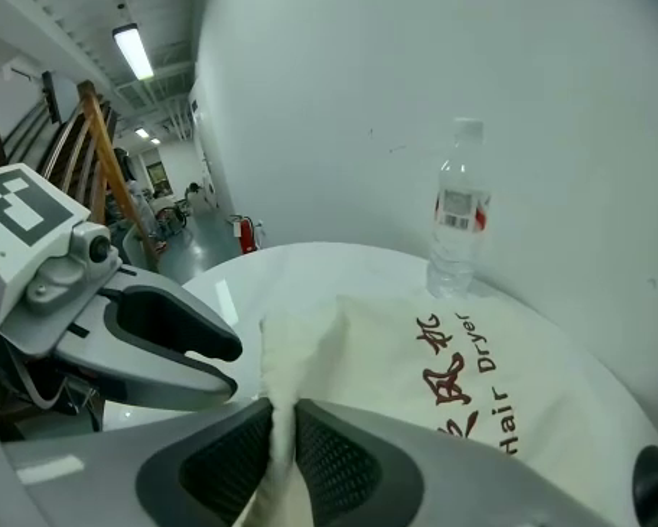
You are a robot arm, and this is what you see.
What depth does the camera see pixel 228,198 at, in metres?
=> 2.628m.
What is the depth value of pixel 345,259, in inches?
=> 16.9in.
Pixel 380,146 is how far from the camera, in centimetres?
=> 45.5cm.
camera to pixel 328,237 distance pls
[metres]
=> 0.795m.
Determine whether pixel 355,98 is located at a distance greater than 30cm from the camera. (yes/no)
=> Yes.
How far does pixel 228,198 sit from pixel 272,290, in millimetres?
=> 2717mm.
